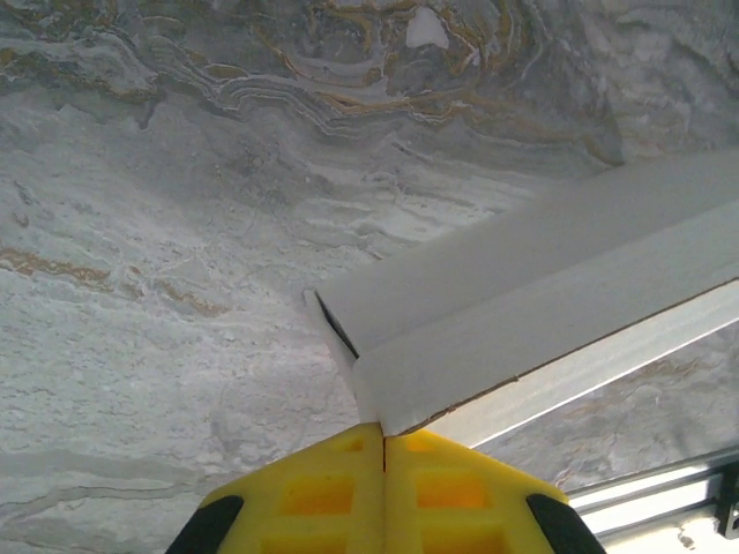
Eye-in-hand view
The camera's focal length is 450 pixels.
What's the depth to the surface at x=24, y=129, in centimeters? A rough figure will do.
18 centimeters
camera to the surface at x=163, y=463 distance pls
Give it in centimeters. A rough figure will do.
23 centimeters
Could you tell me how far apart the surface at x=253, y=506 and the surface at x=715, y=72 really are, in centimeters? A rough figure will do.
33 centimeters
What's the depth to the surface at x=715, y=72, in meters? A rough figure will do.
0.26 meters
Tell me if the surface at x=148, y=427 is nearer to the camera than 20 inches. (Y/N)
Y
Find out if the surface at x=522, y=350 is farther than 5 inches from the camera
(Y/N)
N
